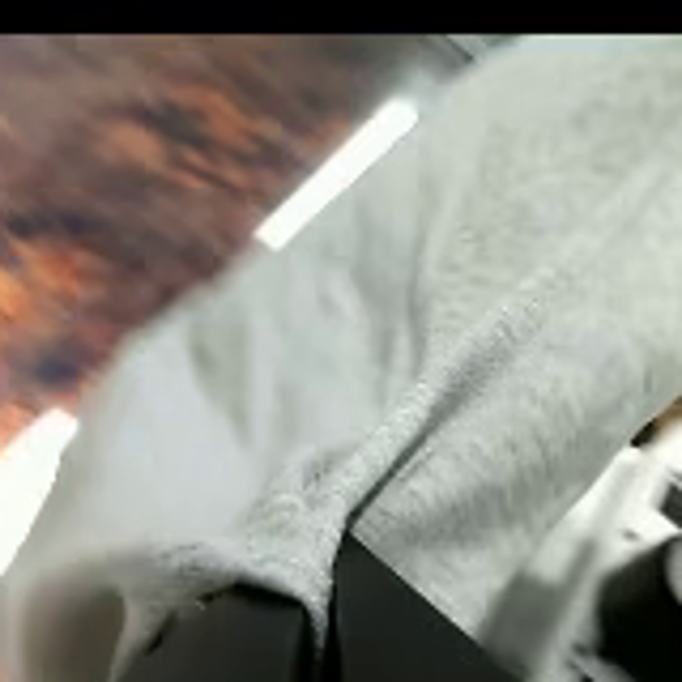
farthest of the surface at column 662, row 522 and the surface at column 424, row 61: The surface at column 424, row 61
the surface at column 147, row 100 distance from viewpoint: 89.8 cm
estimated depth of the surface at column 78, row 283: 77.9 cm
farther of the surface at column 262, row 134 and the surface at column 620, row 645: The surface at column 262, row 134
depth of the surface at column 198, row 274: 83.2 cm
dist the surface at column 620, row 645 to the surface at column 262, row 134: 53.5 cm
